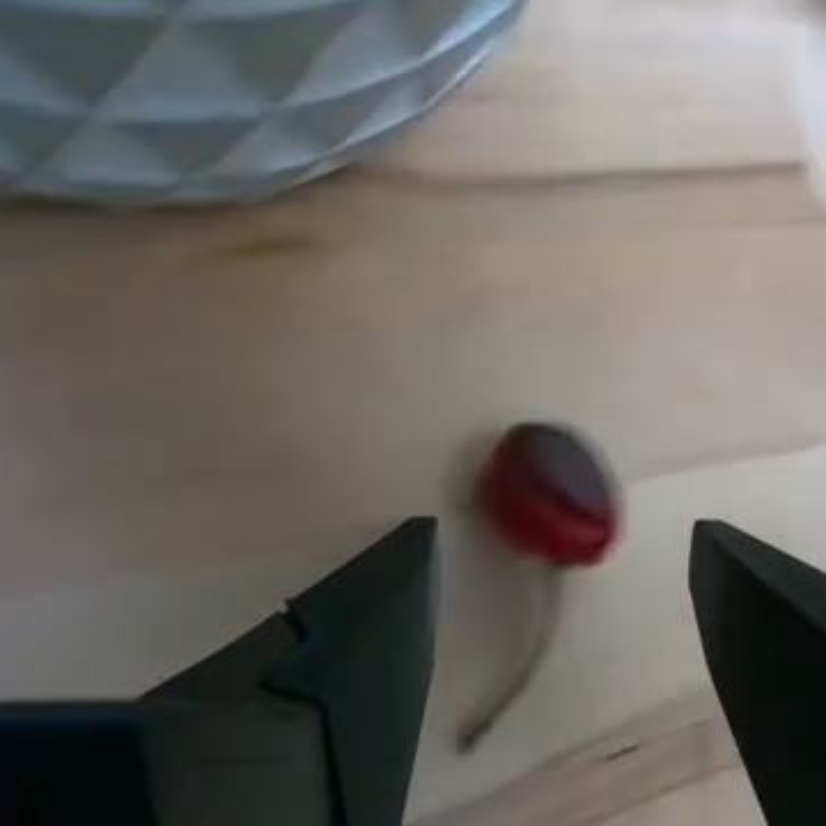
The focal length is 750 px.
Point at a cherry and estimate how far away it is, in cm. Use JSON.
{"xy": [554, 494], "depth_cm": 11.1}
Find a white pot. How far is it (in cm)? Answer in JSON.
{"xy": [147, 92], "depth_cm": 7.0}
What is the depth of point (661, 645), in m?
0.130
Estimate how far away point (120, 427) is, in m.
0.102
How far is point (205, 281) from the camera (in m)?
0.108
